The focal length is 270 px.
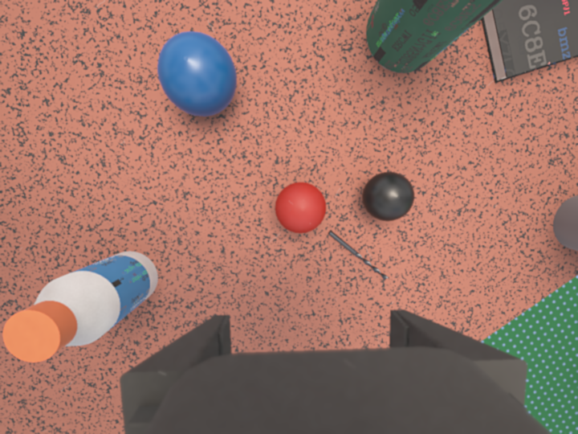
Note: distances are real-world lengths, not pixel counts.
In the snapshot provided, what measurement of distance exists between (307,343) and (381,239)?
4.82 inches

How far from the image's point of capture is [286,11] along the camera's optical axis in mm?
228

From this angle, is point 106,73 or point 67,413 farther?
point 67,413

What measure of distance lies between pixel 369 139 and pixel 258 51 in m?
0.123

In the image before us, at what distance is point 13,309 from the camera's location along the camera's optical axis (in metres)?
0.245

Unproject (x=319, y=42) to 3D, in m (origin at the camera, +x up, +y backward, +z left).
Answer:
(0.151, -0.232, -0.027)

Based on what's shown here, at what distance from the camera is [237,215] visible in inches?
9.63

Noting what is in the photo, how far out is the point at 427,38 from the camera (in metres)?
0.181

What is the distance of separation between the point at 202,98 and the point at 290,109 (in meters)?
0.079

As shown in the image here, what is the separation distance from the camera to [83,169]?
0.771 feet

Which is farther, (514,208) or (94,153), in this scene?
(514,208)

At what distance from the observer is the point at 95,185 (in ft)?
0.777

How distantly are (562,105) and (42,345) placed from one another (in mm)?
434

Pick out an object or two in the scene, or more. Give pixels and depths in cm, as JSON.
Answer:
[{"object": "ball", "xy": [300, 207], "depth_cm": 20.3}, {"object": "bottle", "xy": [80, 306], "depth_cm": 16.4}]

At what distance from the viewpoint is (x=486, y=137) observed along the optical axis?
0.246 metres

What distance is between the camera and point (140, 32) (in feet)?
0.740

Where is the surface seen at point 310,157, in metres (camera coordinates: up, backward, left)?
(0.054, -0.242, -0.019)
